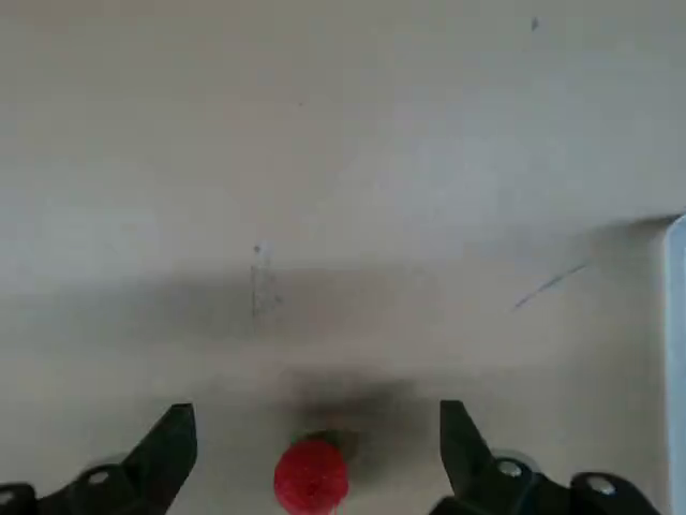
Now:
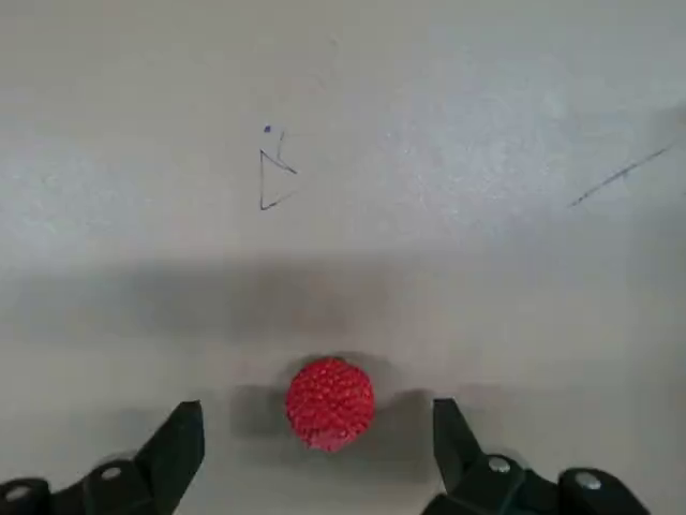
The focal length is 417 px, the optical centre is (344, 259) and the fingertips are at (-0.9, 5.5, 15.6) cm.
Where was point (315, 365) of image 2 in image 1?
[297, 452]
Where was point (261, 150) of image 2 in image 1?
[251, 266]
